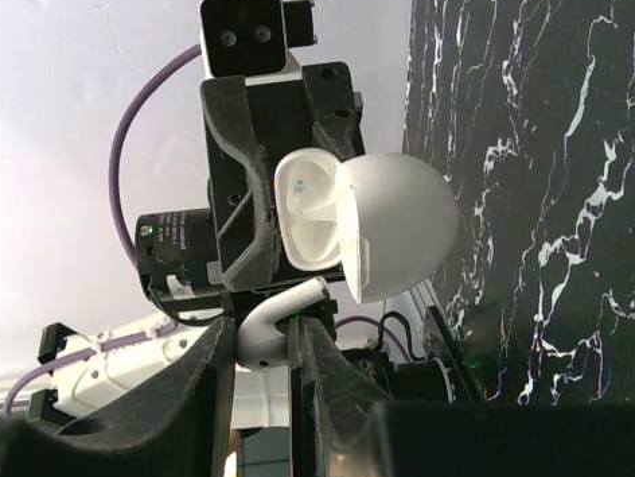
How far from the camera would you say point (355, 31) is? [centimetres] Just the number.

64.4

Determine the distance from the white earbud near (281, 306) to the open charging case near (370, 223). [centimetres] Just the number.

3.3

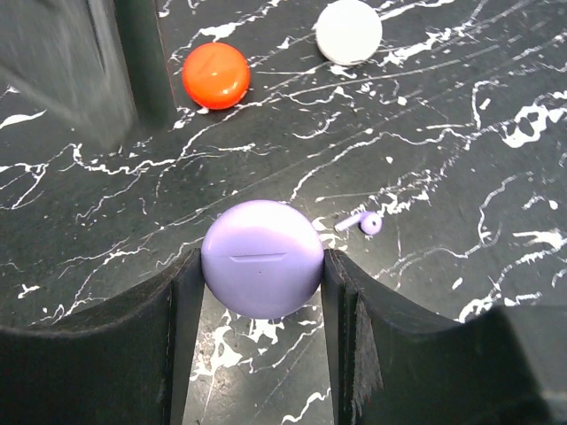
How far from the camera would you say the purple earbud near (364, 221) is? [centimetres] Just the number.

24.5

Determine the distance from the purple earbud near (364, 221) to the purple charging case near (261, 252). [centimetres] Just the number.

13.3

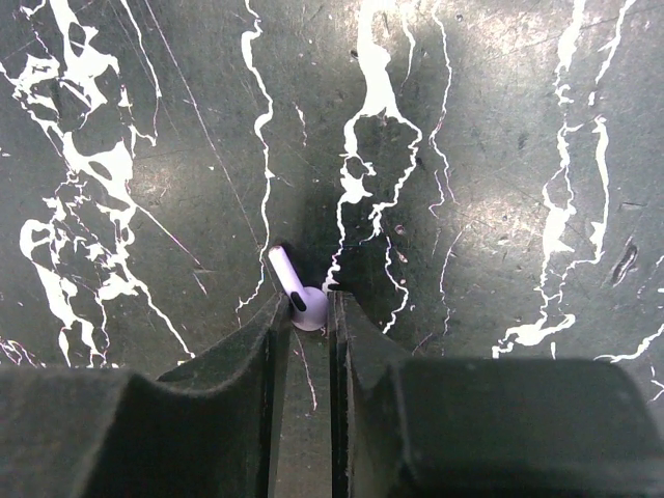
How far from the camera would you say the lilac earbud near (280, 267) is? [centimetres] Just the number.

14.4

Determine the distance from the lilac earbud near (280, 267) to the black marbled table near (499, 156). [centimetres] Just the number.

8.0

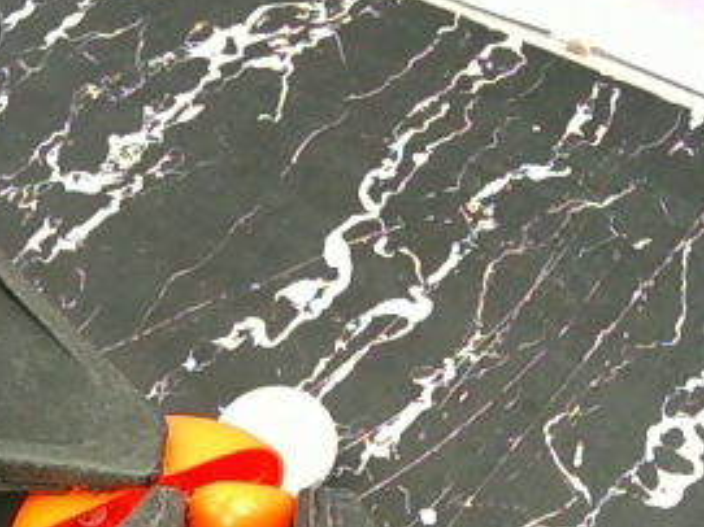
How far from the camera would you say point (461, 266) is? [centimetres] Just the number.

46.7

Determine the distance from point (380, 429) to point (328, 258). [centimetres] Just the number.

9.6

